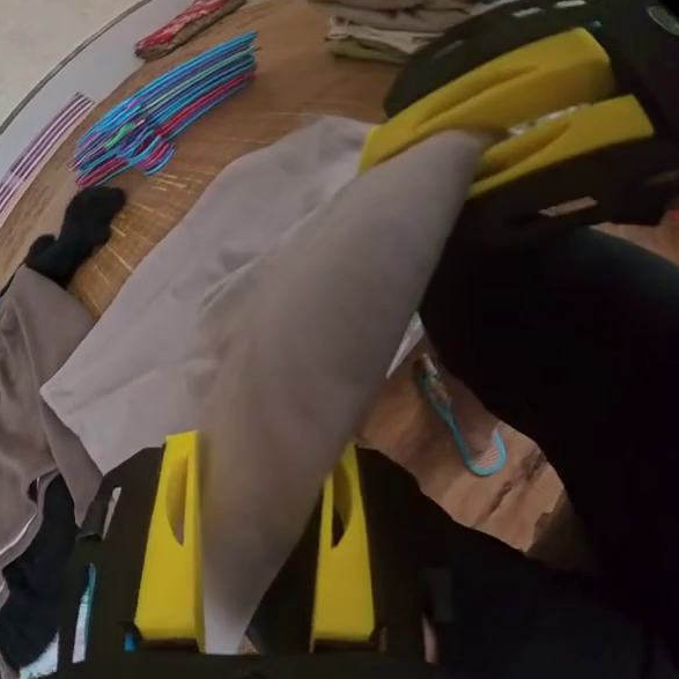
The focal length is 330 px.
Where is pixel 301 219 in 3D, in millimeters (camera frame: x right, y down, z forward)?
(-35, -126, 336)

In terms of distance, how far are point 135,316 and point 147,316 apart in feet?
0.062

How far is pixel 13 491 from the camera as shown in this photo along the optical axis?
27.8 cm

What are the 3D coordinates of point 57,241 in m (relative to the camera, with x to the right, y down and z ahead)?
(-0.521, -0.235, 0.479)

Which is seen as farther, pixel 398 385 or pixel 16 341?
pixel 398 385

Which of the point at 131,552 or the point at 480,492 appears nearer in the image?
the point at 131,552

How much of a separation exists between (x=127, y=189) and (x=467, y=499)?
103.4 centimetres

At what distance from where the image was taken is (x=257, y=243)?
0.336 meters

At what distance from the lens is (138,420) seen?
0.873ft

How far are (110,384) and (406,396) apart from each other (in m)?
0.701

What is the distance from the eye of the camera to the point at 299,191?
362 mm

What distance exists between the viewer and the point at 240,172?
1.343 ft

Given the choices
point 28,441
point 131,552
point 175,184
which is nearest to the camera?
point 131,552

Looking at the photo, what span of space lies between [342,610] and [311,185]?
386mm

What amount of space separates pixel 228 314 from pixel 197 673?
0.969 ft

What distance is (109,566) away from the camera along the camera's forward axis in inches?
1.91

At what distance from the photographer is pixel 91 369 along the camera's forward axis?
300 mm

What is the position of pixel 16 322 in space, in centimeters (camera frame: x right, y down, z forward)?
(-62.0, -8.5, 44.5)

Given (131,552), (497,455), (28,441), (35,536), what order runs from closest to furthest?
(131,552) < (35,536) < (28,441) < (497,455)

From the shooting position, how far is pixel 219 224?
1.230ft

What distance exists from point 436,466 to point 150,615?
802 millimetres

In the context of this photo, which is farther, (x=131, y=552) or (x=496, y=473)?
(x=496, y=473)

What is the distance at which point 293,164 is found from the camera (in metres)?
0.388
